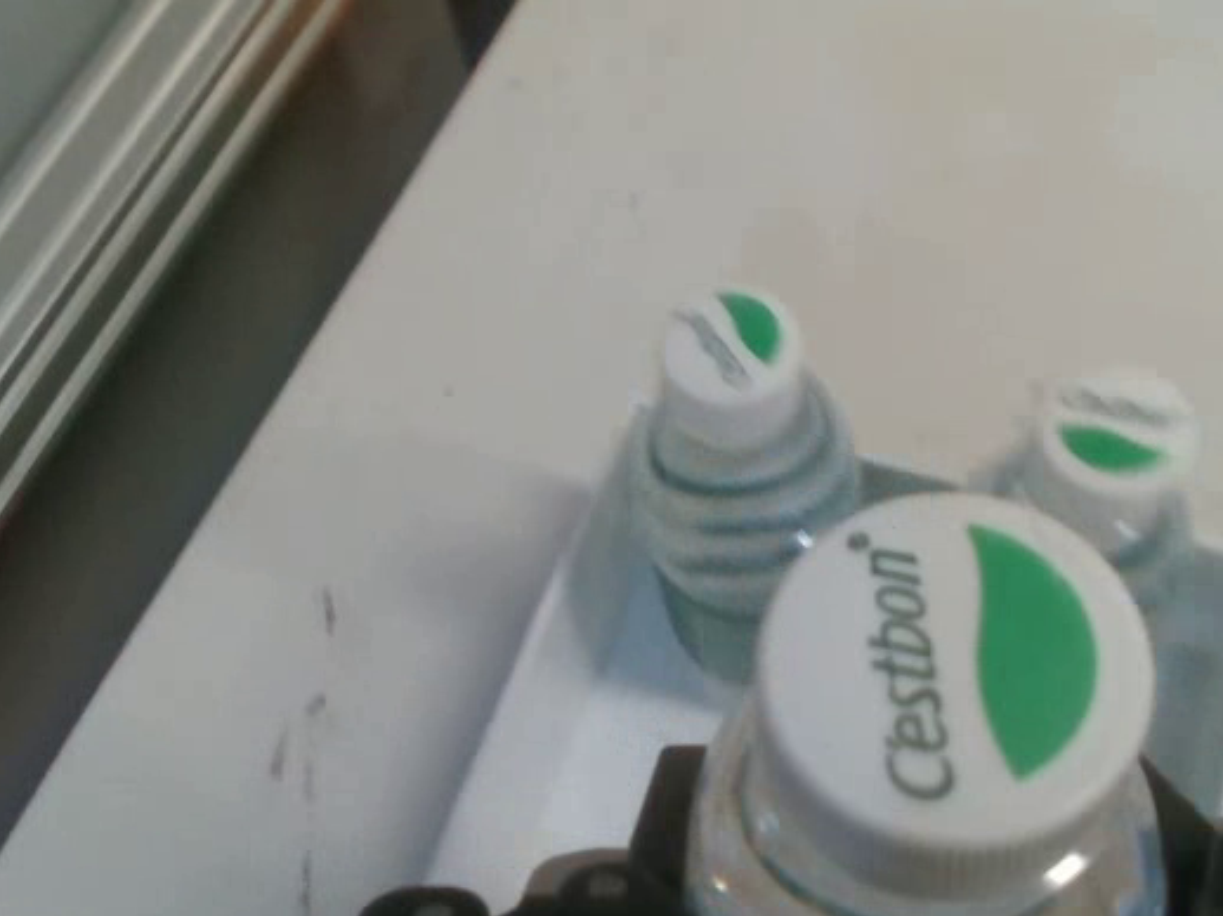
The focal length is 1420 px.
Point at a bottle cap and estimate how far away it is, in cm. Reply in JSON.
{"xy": [950, 714], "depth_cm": 12.5}
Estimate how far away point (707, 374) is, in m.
0.310
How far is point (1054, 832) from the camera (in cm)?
11.9
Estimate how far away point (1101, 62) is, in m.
0.564
